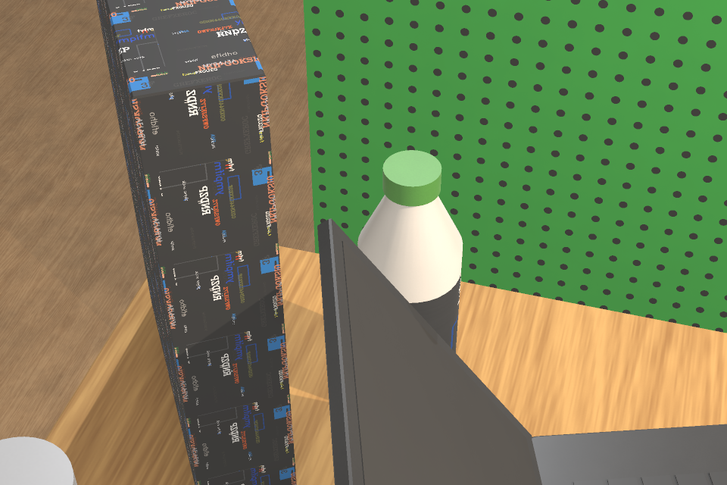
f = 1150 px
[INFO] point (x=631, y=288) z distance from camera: 114.8 cm
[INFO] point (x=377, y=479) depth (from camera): 44.8 cm
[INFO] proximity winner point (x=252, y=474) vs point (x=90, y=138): point (x=252, y=474)
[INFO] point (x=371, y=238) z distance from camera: 60.9 cm
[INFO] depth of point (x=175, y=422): 68.4 cm
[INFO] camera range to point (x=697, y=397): 69.6 cm
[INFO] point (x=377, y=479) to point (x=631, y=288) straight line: 74.8 cm
